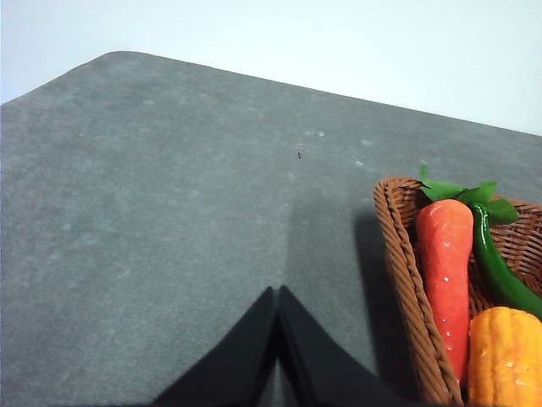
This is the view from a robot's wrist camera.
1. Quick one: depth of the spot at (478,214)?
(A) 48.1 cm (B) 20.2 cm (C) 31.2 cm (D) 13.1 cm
(C) 31.2 cm
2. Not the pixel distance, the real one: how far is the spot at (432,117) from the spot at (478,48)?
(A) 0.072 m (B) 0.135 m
(B) 0.135 m
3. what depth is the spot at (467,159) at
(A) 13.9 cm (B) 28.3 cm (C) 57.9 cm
(C) 57.9 cm
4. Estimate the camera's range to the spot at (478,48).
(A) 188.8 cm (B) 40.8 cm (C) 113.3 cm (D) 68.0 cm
(D) 68.0 cm
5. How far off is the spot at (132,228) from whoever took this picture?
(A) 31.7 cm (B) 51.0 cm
(A) 31.7 cm
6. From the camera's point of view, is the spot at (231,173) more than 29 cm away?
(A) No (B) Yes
(B) Yes
